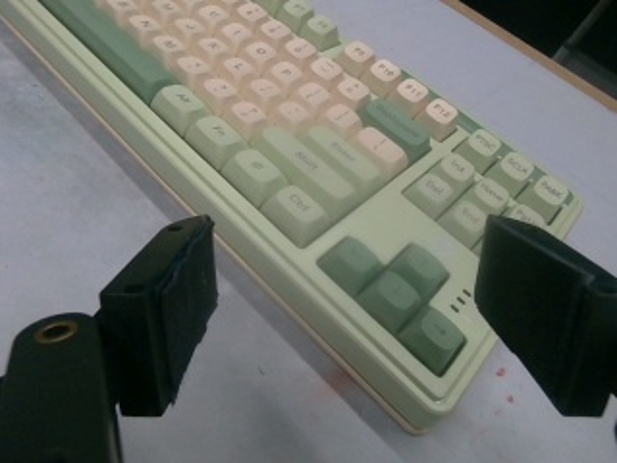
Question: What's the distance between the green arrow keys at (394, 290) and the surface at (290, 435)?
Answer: approx. 59 mm

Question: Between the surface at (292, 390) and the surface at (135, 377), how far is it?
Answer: approx. 83 mm

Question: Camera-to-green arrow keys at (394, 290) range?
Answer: approx. 145 mm

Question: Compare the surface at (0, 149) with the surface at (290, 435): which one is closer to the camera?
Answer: the surface at (290, 435)

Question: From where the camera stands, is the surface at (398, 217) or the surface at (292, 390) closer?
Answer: the surface at (292, 390)

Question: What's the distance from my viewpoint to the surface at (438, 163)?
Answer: approx. 194 mm

